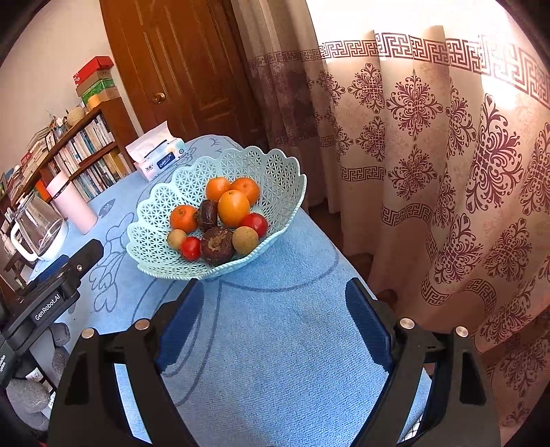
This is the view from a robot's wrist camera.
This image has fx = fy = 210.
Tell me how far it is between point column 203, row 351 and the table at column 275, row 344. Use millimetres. About 63 millimetres
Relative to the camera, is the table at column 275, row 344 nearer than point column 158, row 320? No
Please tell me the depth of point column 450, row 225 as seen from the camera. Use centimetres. About 28.4 centimetres
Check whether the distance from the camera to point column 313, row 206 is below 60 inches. Yes
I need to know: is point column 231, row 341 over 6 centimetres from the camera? Yes
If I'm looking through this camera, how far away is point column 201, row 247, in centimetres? About 20.7 centimetres
